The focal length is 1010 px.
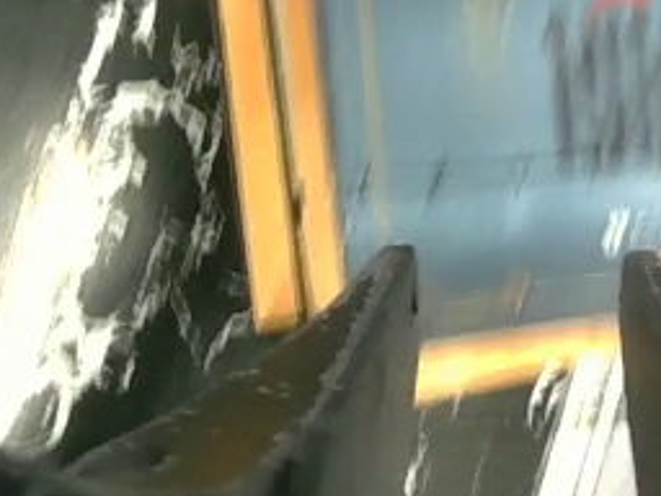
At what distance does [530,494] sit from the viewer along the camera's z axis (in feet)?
1.83

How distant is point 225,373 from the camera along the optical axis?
1.701 ft

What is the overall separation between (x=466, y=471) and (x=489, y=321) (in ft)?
1.07

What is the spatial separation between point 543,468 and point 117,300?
240mm

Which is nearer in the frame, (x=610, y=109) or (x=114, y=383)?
(x=610, y=109)

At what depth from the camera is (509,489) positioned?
1.817 ft

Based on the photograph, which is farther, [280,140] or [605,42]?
[280,140]

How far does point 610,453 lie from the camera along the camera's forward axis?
562 millimetres

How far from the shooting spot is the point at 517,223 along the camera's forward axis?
236mm

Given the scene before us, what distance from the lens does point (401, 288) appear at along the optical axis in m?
0.13

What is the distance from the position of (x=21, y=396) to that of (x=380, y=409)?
1.419ft

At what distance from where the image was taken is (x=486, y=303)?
9.38 inches

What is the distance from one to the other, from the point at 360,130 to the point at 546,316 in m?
0.06

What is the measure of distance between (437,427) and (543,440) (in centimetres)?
6.2

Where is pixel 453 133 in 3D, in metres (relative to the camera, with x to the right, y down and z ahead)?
(0.028, -0.027, 0.234)

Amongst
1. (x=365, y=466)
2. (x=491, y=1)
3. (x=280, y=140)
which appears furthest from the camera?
(x=280, y=140)

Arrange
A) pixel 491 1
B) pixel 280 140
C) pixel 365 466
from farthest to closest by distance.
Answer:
pixel 280 140
pixel 491 1
pixel 365 466

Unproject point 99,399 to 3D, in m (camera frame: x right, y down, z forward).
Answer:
(-0.104, 0.069, 0.509)

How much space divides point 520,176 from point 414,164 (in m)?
0.03

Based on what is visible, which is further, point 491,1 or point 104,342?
point 104,342

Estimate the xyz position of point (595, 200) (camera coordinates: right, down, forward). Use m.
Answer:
(0.063, -0.011, 0.236)

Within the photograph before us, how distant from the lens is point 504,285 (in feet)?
0.78

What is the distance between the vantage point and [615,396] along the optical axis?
562 millimetres
